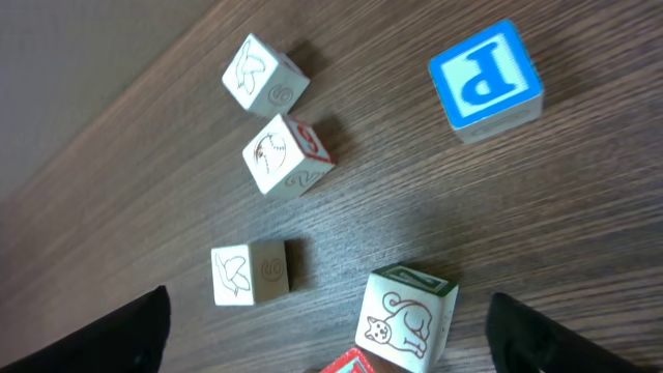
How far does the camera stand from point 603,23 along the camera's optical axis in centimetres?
12.6

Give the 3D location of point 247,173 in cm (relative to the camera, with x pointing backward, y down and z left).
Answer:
(-21.6, -0.8, 5.2)

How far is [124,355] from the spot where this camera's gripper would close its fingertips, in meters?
0.050

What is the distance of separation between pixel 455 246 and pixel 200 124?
190mm

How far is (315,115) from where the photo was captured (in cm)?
19.2

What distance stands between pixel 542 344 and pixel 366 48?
15.3 cm

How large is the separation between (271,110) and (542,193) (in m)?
0.139

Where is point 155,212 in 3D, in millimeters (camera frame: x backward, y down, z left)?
(-264, 21, 136)

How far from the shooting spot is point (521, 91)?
11.2 centimetres

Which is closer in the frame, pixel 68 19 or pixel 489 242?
pixel 489 242

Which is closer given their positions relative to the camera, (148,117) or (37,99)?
(148,117)

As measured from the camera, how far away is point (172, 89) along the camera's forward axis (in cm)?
26.4

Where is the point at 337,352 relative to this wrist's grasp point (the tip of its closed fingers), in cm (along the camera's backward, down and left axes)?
(-7.9, 5.2, -0.5)

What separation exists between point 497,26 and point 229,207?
0.177 metres

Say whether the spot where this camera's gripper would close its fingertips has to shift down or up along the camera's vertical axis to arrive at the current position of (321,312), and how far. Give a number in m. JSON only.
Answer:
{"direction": "down", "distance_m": 0.033}

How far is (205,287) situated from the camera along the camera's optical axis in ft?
0.749

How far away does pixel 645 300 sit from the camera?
11.5 cm

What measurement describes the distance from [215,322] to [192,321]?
2.4 cm

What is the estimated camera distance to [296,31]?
20.3 centimetres

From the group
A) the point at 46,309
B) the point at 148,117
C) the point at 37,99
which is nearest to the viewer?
the point at 148,117

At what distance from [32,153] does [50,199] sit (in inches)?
2.19

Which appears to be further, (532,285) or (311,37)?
(311,37)

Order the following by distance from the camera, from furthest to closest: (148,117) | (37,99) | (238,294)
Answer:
(37,99)
(148,117)
(238,294)

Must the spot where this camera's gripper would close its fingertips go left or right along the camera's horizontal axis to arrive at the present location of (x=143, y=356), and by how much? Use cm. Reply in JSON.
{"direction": "left", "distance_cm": 4.6}

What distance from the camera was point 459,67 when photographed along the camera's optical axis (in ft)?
0.404

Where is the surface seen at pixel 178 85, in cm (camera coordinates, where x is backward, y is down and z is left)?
(-26.0, -7.8, 11.6)

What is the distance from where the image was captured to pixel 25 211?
0.401 metres
